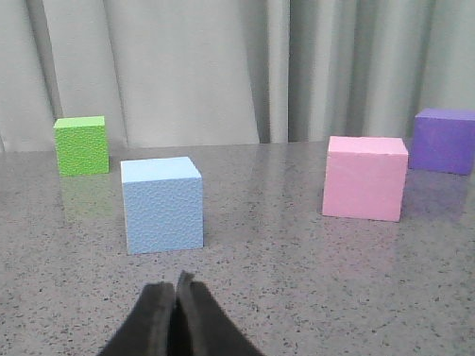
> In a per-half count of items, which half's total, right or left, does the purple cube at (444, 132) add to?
right
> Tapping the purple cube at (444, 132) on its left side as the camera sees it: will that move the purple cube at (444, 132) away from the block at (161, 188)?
yes
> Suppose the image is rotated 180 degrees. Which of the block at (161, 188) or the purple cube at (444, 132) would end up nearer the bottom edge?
the purple cube
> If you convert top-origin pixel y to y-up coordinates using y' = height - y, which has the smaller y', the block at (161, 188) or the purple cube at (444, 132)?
the block
